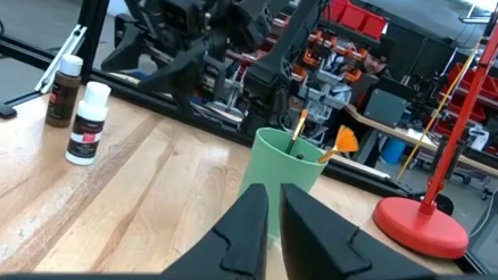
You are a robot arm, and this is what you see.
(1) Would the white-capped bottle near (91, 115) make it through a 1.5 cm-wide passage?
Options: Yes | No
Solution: No
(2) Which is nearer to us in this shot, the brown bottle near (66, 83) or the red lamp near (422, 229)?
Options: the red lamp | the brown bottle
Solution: the brown bottle
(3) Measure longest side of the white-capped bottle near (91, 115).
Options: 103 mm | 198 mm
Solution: 103 mm
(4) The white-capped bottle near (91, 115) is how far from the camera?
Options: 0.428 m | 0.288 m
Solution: 0.428 m
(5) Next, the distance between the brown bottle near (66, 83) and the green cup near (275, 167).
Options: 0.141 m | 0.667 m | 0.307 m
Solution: 0.307 m
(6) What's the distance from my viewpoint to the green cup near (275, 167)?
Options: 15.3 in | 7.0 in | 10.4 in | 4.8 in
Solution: 15.3 in
